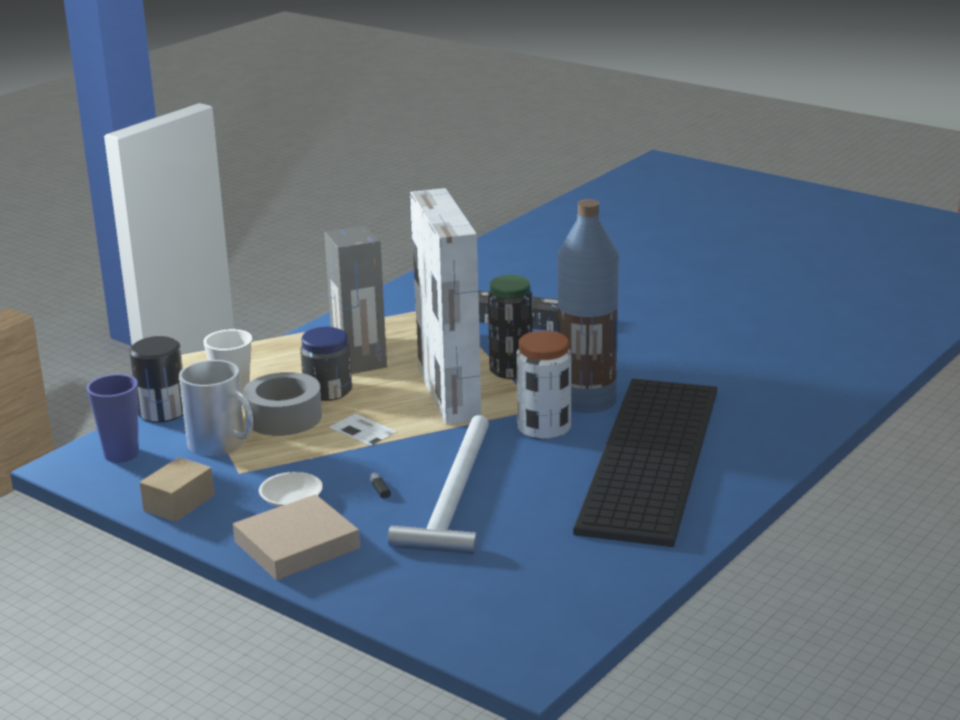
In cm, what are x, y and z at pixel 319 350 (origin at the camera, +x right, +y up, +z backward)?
(-23.7, 1.4, -234.3)

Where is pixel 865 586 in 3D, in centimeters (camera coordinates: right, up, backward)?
(85.7, -50.4, -353.3)

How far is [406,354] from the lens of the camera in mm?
2522

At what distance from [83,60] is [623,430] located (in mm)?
2671

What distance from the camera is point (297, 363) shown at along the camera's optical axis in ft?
8.208

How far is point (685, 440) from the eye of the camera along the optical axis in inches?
87.26

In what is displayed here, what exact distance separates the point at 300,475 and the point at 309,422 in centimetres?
16.1

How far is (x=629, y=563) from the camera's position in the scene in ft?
6.472

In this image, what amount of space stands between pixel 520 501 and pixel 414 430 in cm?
25.1

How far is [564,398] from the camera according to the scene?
2240mm

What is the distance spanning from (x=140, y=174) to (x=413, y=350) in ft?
4.198

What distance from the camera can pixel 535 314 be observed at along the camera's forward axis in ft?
8.487

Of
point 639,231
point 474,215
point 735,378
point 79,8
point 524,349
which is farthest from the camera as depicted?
point 474,215

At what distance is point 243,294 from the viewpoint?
16.656ft

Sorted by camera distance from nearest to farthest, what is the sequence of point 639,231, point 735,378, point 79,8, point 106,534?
point 735,378 < point 639,231 < point 106,534 < point 79,8

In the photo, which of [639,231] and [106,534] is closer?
[639,231]

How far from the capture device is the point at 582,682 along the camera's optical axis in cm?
177.2

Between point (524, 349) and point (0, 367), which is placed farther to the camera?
point (0, 367)

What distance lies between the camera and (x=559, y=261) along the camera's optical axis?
2259mm

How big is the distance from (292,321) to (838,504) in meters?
1.837

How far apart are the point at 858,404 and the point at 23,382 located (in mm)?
2317

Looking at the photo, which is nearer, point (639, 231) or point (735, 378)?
point (735, 378)

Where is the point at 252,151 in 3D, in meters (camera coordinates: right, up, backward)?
(-0.912, 0.836, -6.370)
